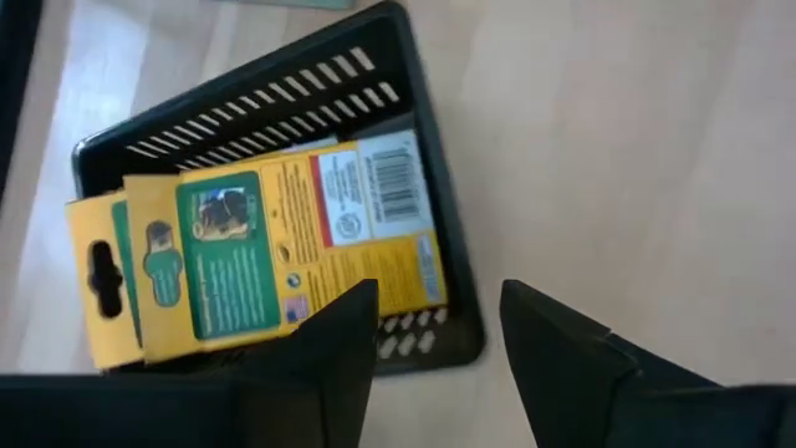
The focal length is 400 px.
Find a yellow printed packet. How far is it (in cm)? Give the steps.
Location: (264, 232)
Edge pixels: (134, 270), (432, 221)
Size in the image = sqrt((432 - 134)**2 + (270 - 221)**2) = 302 px
Real size ~ 11.5 cm
Distance = focal length * real size / size in the image = 400 * 11.5 / 302 = 15.2 cm
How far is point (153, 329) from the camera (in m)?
0.151
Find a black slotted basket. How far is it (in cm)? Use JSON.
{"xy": [338, 85], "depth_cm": 15.1}
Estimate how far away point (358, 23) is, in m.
0.124
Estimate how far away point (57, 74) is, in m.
0.255
